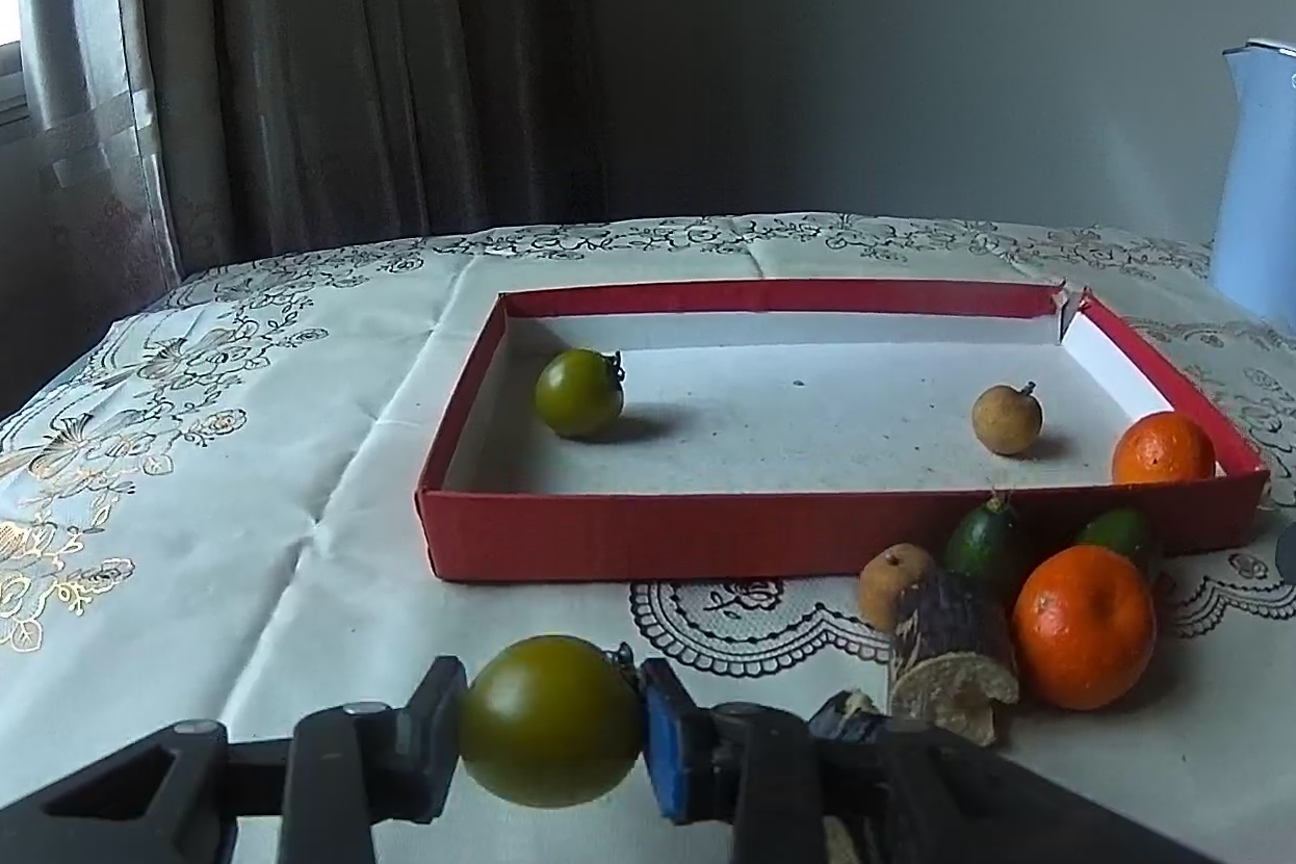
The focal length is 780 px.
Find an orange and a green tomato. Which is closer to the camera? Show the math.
Orange: pixel (1082, 624), depth ≈ 16.0 cm
Green tomato: pixel (550, 717), depth ≈ 12.6 cm
Comparison: 12.6 < 16.0
Closer to the camera: green tomato
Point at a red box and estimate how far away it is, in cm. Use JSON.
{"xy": [498, 506], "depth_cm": 22.3}
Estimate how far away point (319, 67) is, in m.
0.718
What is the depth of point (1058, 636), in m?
0.162
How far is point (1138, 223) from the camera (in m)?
0.849
